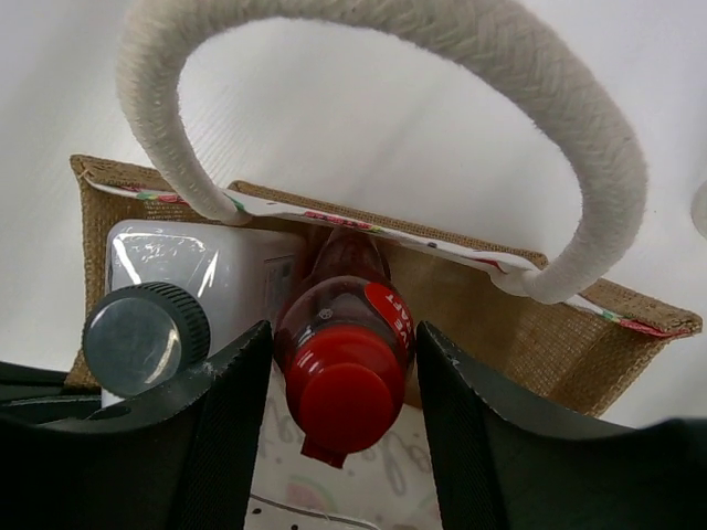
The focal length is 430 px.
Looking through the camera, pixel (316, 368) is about 10.5 centimeters away.
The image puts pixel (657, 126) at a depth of 27.4 centimeters.
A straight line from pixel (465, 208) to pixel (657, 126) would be 13.2 centimeters long.
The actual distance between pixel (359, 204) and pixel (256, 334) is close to 17.9 centimeters.
